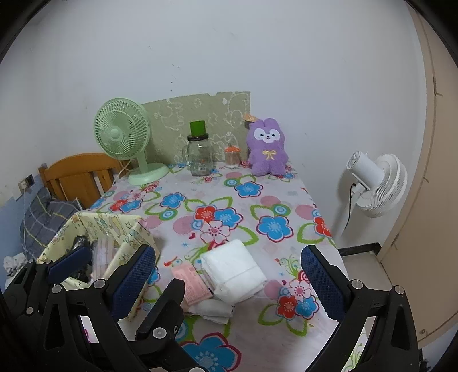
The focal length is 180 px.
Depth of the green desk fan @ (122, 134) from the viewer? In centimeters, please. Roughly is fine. 45
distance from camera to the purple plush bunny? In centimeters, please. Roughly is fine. 56
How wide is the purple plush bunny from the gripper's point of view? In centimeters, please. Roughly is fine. 13
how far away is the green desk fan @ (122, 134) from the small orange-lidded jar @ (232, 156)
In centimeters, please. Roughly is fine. 39
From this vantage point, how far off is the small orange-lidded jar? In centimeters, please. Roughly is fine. 64
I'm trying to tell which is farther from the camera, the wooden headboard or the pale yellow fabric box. wooden headboard
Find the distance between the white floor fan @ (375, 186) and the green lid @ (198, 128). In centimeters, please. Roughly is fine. 71
